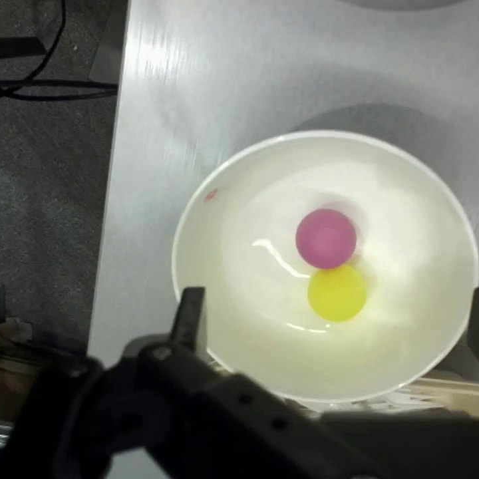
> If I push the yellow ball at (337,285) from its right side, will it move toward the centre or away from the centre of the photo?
Toward the centre
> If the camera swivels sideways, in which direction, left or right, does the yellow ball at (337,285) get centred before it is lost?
Right
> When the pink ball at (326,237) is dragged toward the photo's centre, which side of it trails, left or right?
Right
